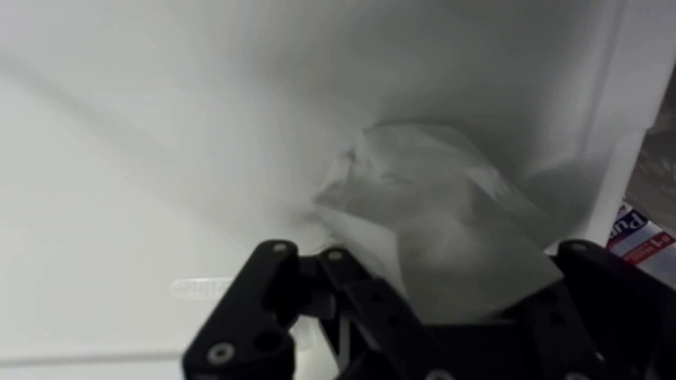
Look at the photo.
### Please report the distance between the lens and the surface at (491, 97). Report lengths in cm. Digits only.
14.2

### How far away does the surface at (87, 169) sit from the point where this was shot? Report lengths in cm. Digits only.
14.7

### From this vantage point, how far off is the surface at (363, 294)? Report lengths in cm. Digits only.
9.8

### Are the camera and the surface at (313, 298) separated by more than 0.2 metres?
No.

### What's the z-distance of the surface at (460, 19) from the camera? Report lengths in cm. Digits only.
12.9

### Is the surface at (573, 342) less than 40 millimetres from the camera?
No.

